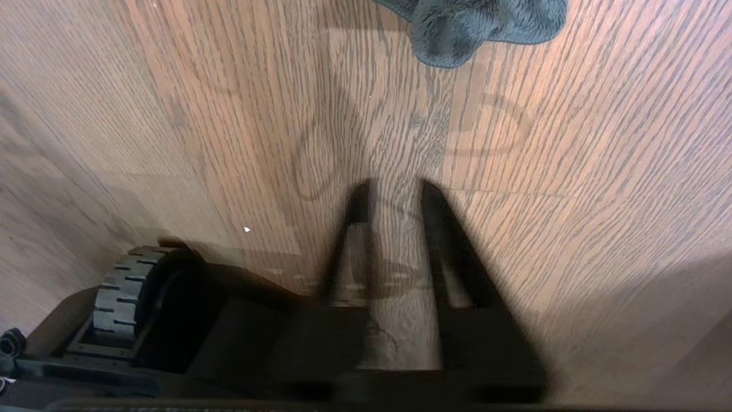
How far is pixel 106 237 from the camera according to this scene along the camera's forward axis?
49.8 cm

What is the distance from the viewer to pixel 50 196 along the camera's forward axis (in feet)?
1.473

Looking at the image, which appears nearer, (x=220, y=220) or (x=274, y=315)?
(x=220, y=220)

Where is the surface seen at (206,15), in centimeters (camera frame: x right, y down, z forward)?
(-11.2, -13.6, 26.1)

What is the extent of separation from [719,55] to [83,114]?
510mm

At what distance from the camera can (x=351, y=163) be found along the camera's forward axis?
0.342 metres

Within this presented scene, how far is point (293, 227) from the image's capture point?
424 millimetres

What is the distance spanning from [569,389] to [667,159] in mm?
551

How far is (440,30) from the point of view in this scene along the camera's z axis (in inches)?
8.57

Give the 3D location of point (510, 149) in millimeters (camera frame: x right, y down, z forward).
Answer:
(125, -48, 308)

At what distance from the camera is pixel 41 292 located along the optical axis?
2.213 feet

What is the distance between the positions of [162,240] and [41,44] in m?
0.257

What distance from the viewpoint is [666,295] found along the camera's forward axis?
42.7 centimetres

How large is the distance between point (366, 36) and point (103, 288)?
1.291 ft

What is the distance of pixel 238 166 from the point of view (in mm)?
364

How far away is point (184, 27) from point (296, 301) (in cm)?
39.8

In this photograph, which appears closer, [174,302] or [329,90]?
[329,90]

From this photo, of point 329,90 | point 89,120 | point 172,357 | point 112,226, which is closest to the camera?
point 329,90

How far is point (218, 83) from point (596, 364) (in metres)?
0.674

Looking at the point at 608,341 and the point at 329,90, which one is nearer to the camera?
the point at 329,90

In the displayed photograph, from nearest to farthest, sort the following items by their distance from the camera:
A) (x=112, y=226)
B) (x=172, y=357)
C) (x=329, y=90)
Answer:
1. (x=329, y=90)
2. (x=172, y=357)
3. (x=112, y=226)

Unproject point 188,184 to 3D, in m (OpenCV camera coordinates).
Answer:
(-0.188, -0.023, 0.395)

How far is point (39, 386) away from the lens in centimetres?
33.5
